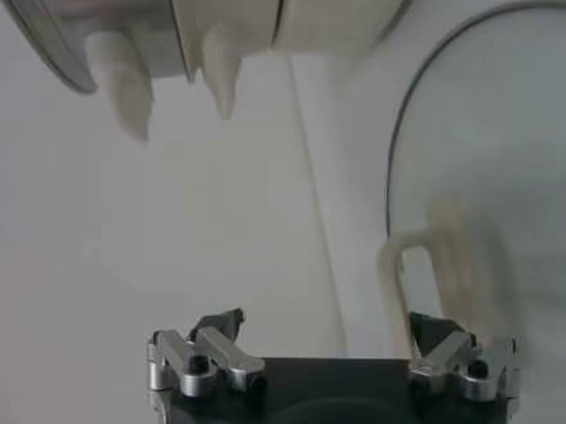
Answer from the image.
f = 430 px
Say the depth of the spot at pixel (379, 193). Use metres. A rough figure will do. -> Maybe 0.40m.
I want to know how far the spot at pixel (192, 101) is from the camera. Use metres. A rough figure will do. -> It's roughly 0.61m from the lens.
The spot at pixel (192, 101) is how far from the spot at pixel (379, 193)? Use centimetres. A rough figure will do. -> Approximately 33cm.
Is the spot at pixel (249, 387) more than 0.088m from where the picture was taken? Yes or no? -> yes
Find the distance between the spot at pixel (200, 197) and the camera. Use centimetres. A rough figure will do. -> I'd say 60cm.
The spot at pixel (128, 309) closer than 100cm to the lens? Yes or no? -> yes
